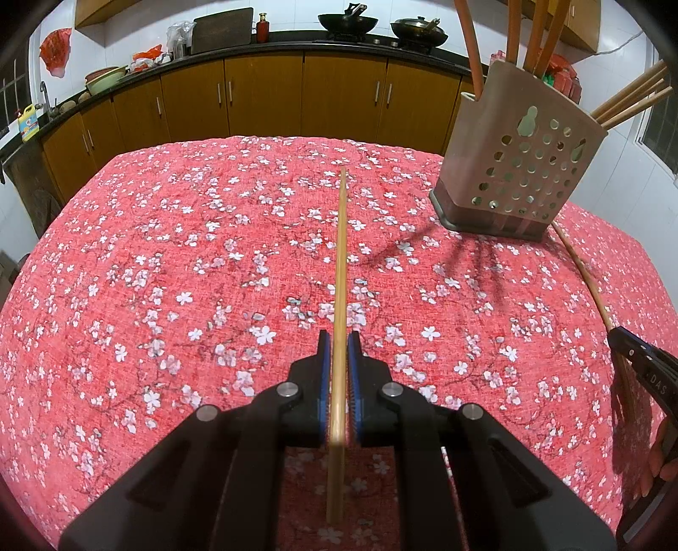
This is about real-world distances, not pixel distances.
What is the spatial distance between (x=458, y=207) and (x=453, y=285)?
0.069 m

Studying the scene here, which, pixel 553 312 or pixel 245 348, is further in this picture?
pixel 553 312

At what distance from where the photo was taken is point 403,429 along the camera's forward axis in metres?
0.061

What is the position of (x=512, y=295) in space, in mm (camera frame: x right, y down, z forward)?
(130, 14, 162)

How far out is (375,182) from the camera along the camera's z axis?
23.3cm

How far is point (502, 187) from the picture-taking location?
16.8 cm

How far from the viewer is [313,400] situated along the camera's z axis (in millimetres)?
75

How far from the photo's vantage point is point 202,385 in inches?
4.25

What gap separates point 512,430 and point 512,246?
163mm

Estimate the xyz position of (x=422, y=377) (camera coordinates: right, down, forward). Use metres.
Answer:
(0.044, 0.052, 0.123)

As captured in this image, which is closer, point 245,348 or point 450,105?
point 245,348

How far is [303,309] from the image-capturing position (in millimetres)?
142

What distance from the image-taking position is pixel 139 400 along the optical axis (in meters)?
0.095

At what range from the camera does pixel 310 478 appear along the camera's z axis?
88mm

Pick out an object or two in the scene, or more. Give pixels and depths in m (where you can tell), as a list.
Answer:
- perforated utensil holder (521, 165): 0.148 m
- chopstick (341, 254)
- floral tablecloth (169, 276): 0.146 m

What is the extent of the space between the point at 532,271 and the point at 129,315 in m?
0.308

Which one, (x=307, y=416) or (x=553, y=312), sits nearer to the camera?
(x=307, y=416)

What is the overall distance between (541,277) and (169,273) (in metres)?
0.293
